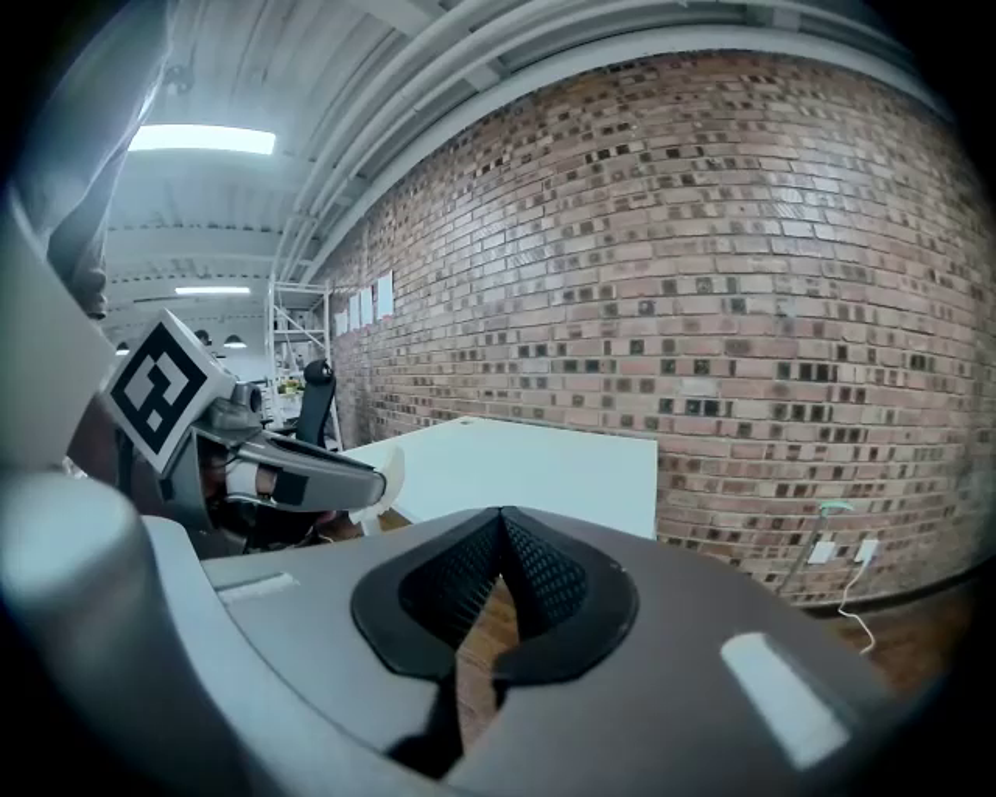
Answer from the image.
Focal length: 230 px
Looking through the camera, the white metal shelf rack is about 236.1 cm away.
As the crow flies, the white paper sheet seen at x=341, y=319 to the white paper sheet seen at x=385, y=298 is 91.9 cm.
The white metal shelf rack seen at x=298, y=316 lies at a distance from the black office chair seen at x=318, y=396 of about 192.5 cm.
